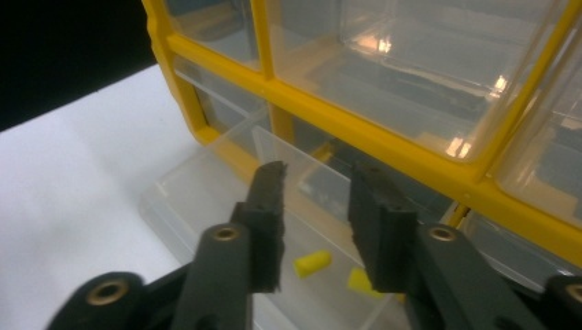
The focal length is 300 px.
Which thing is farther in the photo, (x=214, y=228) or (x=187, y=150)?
(x=187, y=150)

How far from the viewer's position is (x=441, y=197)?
0.440ft

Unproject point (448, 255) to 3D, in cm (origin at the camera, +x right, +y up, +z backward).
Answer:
(3.5, -2.0, -6.5)

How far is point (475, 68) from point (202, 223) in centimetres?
22.5

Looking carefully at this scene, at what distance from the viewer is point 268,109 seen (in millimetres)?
187

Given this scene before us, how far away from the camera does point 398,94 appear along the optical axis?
5.06 inches

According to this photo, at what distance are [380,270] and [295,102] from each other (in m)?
0.110

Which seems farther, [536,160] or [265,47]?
[265,47]

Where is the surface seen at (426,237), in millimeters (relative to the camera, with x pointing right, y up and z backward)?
(33, -18, -72)

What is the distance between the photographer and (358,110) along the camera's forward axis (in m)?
0.148

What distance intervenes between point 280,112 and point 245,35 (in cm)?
5.5

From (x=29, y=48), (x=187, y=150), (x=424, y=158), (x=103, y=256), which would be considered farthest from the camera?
(x=29, y=48)

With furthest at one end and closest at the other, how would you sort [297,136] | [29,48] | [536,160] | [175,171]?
1. [29,48]
2. [297,136]
3. [175,171]
4. [536,160]

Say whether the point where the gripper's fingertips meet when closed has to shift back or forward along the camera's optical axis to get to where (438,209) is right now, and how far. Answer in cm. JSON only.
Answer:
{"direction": "forward", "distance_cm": 2.4}

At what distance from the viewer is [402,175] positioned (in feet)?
0.478

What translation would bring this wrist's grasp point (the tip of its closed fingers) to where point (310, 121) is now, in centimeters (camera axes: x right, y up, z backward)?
(0.2, 3.0, -5.4)

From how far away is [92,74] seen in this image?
1.381 feet

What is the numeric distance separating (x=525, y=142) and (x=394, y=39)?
0.195 feet

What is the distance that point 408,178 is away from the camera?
0.473 ft

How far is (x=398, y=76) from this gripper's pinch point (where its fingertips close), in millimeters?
58

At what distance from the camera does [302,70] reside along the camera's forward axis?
0.160 metres

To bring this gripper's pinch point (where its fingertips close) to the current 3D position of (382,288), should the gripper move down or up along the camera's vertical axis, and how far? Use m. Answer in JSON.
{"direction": "down", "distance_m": 0.027}

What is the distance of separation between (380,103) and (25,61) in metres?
0.448

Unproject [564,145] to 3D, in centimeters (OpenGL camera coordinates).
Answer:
(8.5, 0.6, -9.2)

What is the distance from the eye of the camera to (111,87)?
43.4cm

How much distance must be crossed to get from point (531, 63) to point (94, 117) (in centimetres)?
44.2

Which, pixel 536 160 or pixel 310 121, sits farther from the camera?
pixel 310 121
